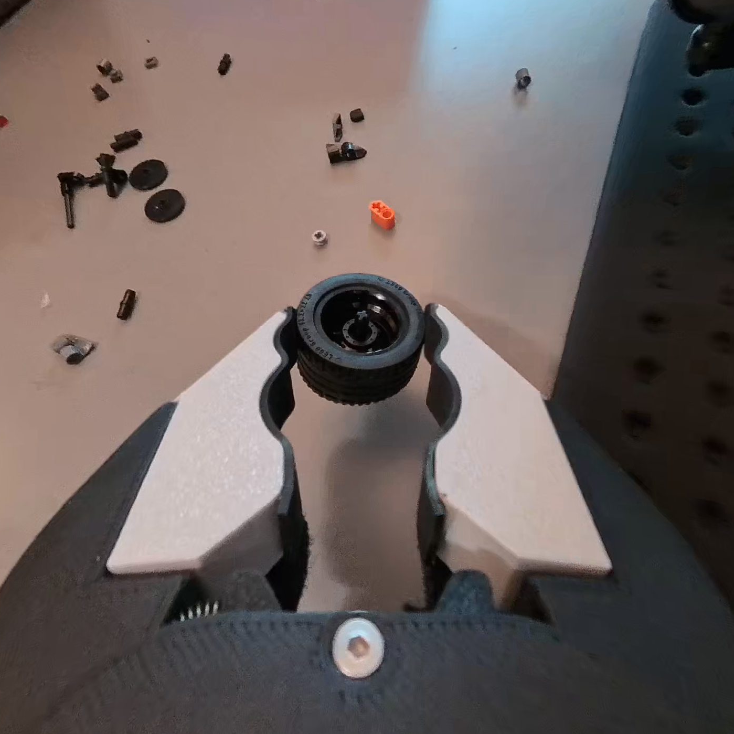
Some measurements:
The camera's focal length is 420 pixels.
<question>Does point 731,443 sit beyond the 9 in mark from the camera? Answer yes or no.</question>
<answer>No.</answer>
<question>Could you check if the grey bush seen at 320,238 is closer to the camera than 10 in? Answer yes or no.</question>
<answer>Yes.</answer>
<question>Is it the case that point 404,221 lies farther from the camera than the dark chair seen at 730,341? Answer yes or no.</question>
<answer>Yes.</answer>
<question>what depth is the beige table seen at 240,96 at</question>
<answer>10.9 in.</answer>
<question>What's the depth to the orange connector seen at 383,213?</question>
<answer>8.5 in.</answer>
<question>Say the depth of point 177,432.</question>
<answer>3.3 in.</answer>
